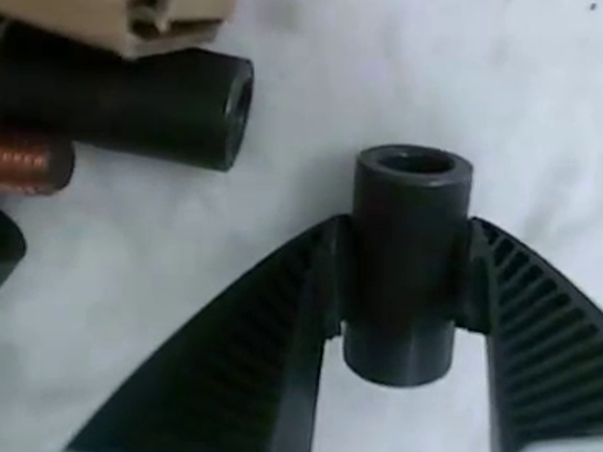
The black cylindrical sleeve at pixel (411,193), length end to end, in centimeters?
3.8 cm
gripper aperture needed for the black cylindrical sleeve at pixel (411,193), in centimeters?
1.7 cm
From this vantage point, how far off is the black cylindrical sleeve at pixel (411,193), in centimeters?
11.1 cm
